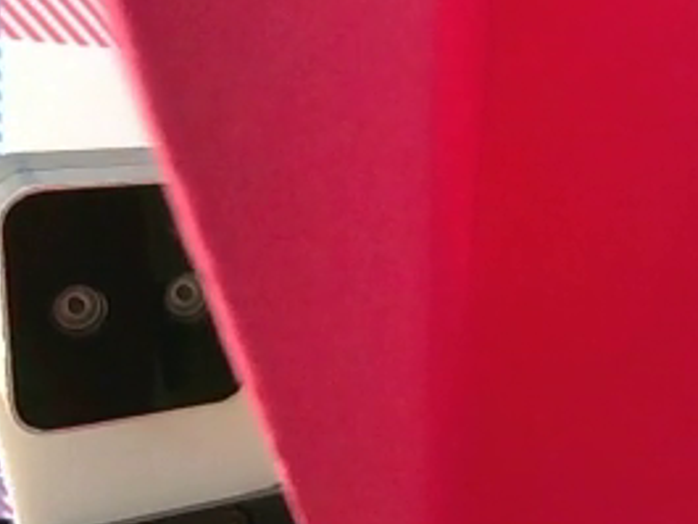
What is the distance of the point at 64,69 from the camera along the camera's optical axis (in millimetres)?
610

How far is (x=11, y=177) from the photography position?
0.550 feet

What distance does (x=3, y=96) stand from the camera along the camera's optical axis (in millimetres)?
606

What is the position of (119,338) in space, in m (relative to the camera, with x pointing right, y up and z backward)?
(-0.038, -0.013, -0.175)

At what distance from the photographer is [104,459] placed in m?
0.177

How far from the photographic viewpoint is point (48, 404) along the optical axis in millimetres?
172

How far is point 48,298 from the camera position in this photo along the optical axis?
16.9 cm

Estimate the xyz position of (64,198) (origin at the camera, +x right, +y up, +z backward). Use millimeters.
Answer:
(-45, 10, -167)

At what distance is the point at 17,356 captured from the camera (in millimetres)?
168

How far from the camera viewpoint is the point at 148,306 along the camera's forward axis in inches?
6.93

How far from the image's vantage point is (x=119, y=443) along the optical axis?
0.581 ft

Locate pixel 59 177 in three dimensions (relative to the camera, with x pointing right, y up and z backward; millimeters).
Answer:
(-46, 13, -167)
